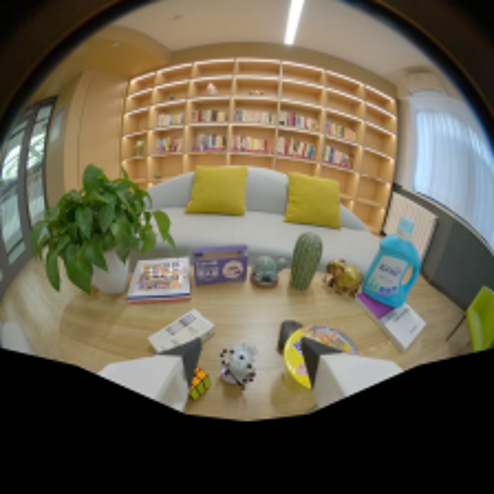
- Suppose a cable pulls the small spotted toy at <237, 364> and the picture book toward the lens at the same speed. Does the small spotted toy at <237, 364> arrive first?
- yes
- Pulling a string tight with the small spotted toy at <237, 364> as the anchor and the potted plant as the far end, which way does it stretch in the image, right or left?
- left
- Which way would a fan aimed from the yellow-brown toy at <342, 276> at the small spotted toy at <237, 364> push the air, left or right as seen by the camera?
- left
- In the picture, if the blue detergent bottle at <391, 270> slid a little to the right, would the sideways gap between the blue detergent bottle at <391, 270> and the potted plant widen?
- yes
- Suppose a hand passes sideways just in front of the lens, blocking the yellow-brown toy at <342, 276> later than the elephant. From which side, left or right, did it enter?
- left
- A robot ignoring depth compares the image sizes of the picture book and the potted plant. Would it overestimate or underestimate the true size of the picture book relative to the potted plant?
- underestimate
